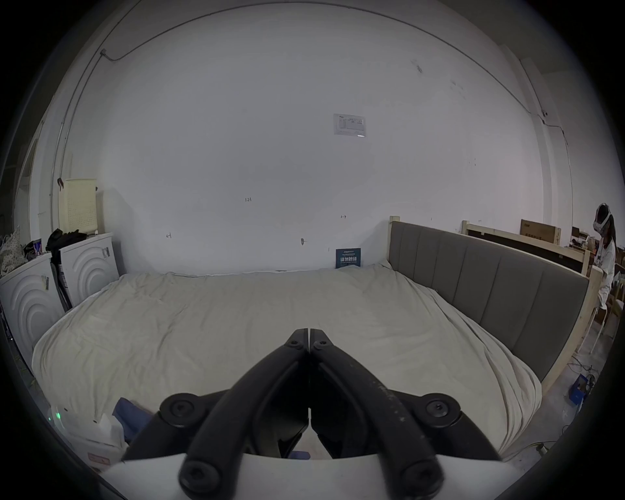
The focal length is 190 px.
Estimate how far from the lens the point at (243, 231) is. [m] About 1.12 meters
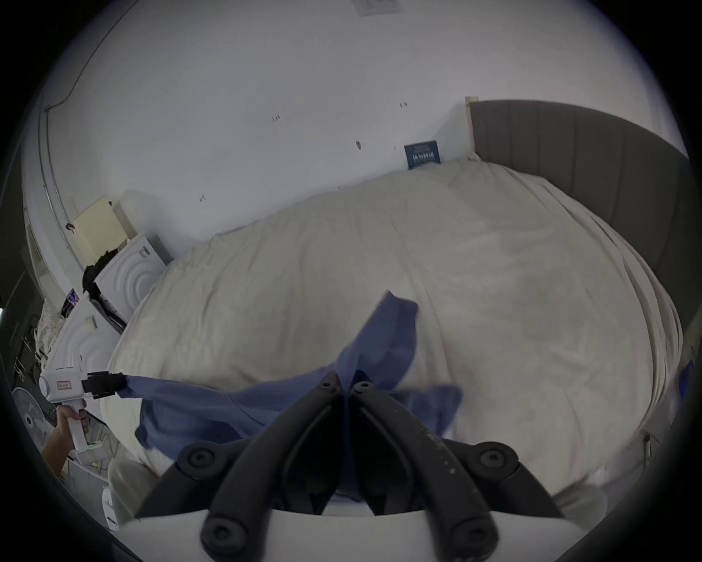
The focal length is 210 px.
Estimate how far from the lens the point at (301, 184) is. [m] About 1.01 meters
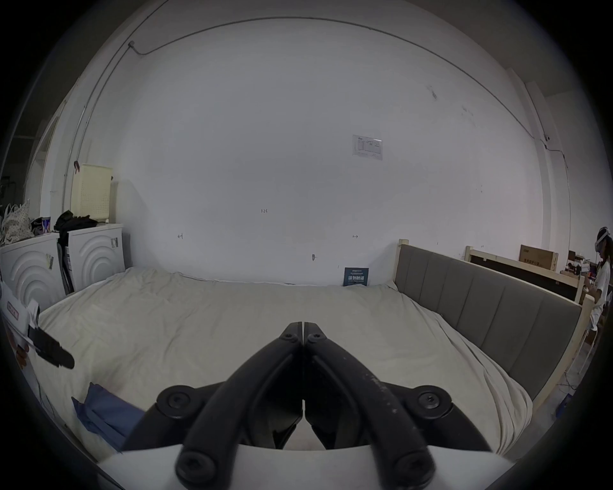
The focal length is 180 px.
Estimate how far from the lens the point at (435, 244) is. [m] About 1.22 meters
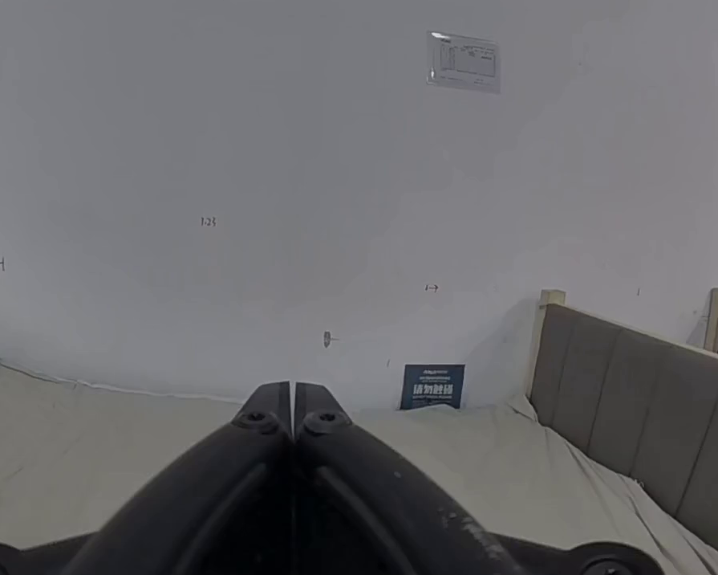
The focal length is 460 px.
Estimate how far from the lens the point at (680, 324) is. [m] About 1.40 meters
